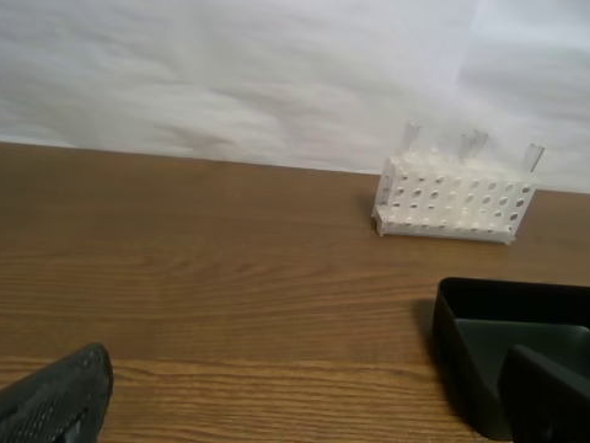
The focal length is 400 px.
### Horizontally in the photo, is the path from the white perforated plastic rack at [449, 196] to the black tray at [572, 321] to the right or to the left?
right

### Is it true that advancing the gripper 20 cm would make its fingertips undershoot the white perforated plastic rack at [449, 196]? (yes/no)
yes

### If the white perforated plastic rack at [449, 196] were slid to the black tray at [572, 321], which way would it move in the image, down or up?
down

### Does moving the gripper forward 50 cm result in the fingertips stopping short of the black tray at [572, 321]? (yes/no)
no

